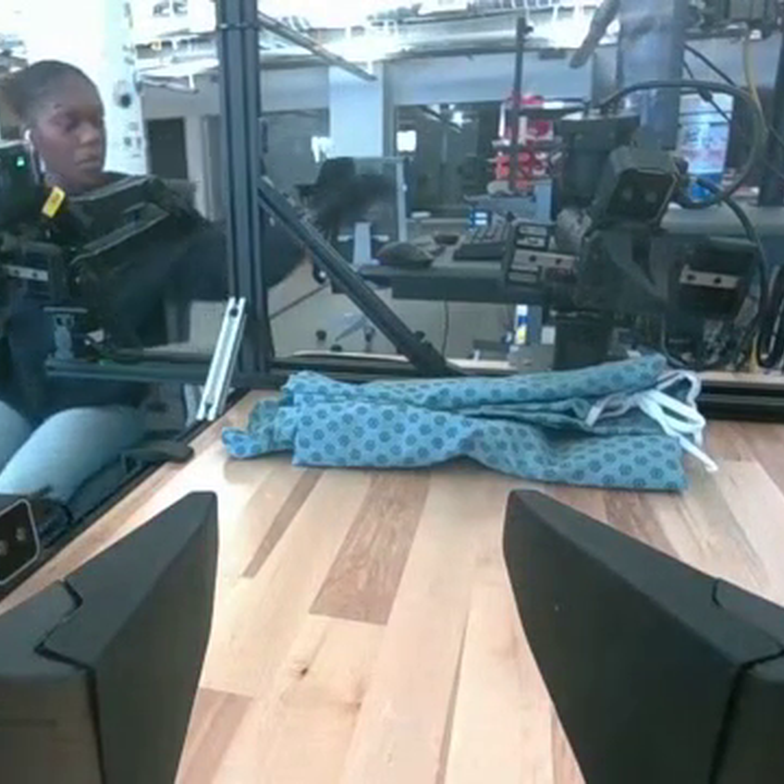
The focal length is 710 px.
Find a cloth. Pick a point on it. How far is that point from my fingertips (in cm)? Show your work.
Where the fingertips would meet: pixel (363, 517), depth ≈ 10.9 cm
Cloth: pixel (580, 425), depth ≈ 60.3 cm
Forward = object depth − fingertip depth = 60.3 − 10.9 = 49.4 cm
Right of the fingertips ≈ 23.4 cm
Down from the fingertips ≈ 0.6 cm
Straight-line distance = √(forward² + right² + down²) = √(49.4² + 23.4² + 0.6²) = 54.7 cm
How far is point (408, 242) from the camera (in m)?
1.375
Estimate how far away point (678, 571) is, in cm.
7.6
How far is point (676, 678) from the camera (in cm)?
6.6
